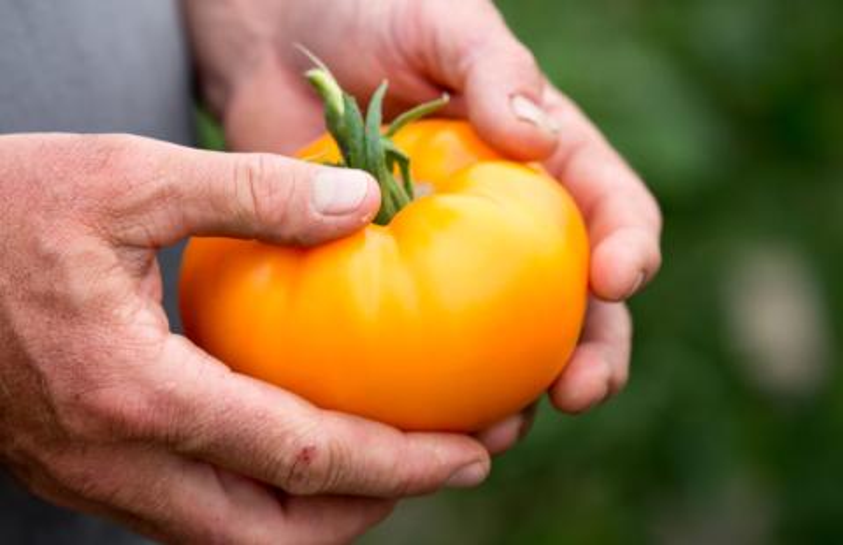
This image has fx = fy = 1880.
| the tomato stem width estimate (inches) | 1.3 |
| the tomato stem overall length (inches) | 1.9 |
| width across the orange tomato at (x=410, y=296) (inches) | 4.1 |
| est. distance the tomato stem at (x=369, y=138) to the orange tomato at (x=410, y=296) (inches) | 1.8 |
